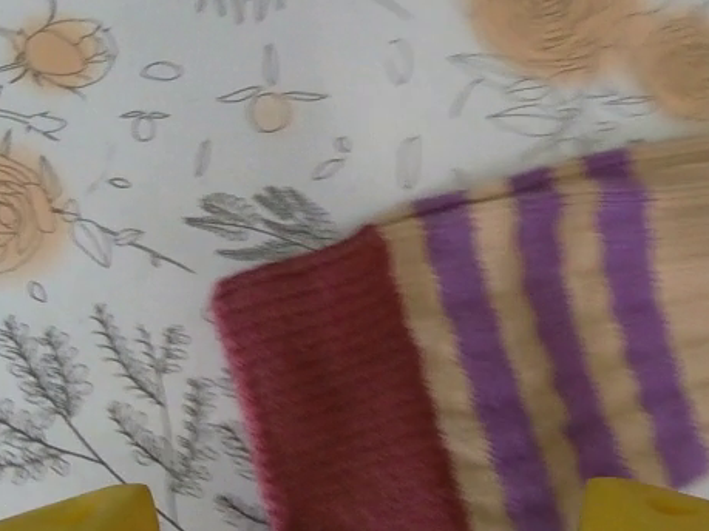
(1) What's the camera's distance to point x=166, y=14?
a: 14.0 centimetres
b: 9.6 centimetres
c: 20.4 centimetres
d: 29.7 centimetres
Solution: a
(2) Estimate depth: point x=658, y=235.
a: 30.6 centimetres
b: 66.5 centimetres
c: 14.1 centimetres
d: 144.2 centimetres
Solution: c
(3) Measure point x=224, y=272 to point x=658, y=235, straight line.
a: 3.0 centimetres
b: 5.5 centimetres
c: 10.2 centimetres
d: 18.8 centimetres
Solution: c
(4) Camera distance of point x=224, y=272?
a: 9.1 centimetres
b: 13.8 centimetres
Solution: b
